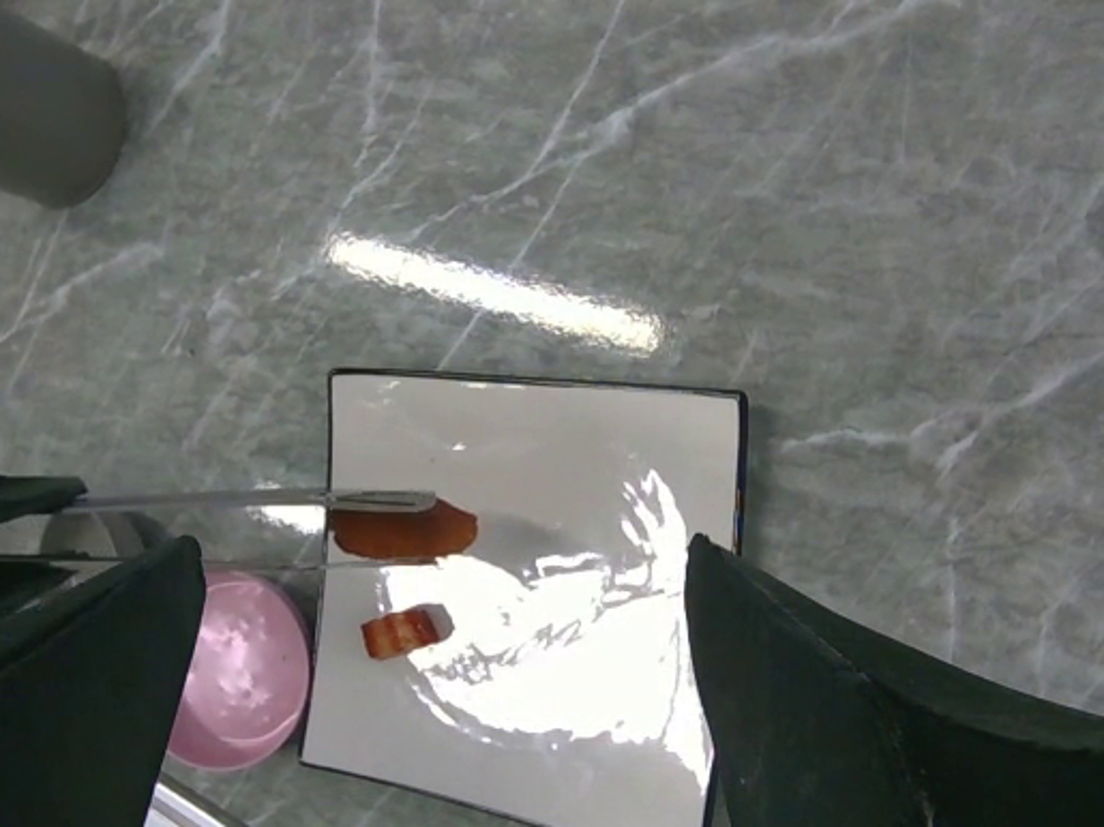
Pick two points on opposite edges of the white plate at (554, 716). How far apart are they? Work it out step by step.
Real size ~ 21.1 cm
Opposite edges: (505, 812), (540, 383)
Apparent size = sqrt((540 - 505)**2 + (812 - 383)**2) = 430 px
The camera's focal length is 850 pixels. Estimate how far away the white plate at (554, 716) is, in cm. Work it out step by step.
Depth = focal length * real size / apparent size = 850 * 21.1 / 430 = 41.7 cm
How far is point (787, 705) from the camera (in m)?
0.099
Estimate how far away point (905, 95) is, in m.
0.360
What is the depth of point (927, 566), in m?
0.355
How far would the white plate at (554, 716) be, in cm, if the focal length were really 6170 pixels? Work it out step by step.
Depth = focal length * real size / apparent size = 6170 * 21.1 / 430 = 302.8 cm
